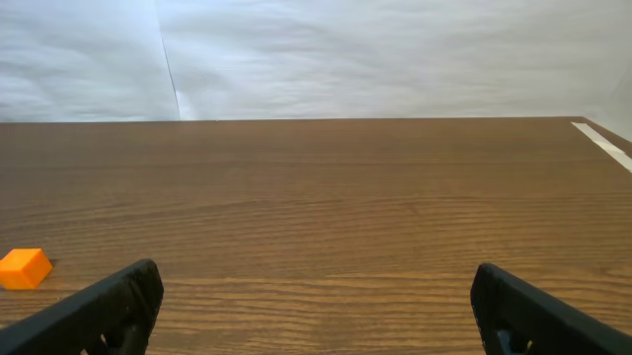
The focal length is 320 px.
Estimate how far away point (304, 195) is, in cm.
42.7
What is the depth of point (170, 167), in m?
0.486
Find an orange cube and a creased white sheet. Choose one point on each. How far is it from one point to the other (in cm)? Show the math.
Orange cube: pixel (25, 264), depth ≈ 29.2 cm
Creased white sheet: pixel (84, 72), depth ≈ 57.5 cm
Difference across the image ≈ 31.0 cm
Depth difference = 57.5 − 29.2 = 28.3 cm
Straight-line distance = √(difference across the image² + depth difference²) = √(31.0² + 28.3²) = 42.0 cm
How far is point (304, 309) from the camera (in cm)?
28.3
